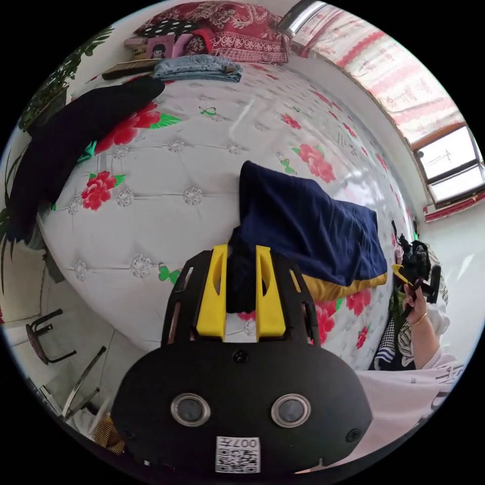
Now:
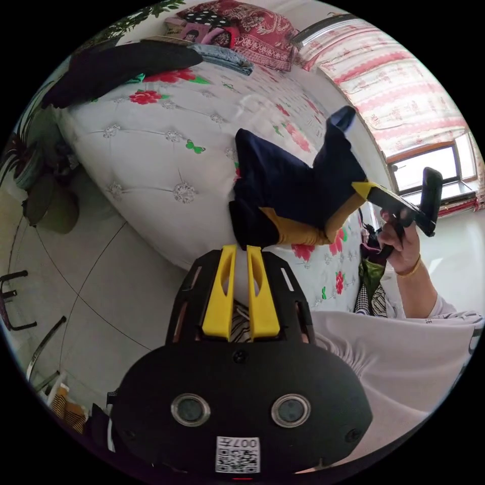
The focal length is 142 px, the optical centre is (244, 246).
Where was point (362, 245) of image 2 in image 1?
[395, 273]
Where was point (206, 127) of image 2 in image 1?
[179, 222]
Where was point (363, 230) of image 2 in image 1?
[397, 250]
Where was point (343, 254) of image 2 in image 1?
[371, 305]
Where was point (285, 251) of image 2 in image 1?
hidden
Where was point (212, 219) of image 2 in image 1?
hidden
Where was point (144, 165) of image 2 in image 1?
[127, 317]
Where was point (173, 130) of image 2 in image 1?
[137, 251]
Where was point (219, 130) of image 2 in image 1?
[198, 220]
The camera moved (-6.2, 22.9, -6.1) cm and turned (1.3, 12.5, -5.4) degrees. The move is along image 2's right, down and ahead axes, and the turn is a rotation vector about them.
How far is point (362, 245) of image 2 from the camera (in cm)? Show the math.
Same point in image 1: (395, 273)
Lens distortion: too large to triangulate
Depth ≈ 71.3 cm
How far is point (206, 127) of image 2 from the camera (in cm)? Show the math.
Same point in image 1: (179, 222)
Lens distortion: too large to triangulate
Depth ≈ 25.4 cm
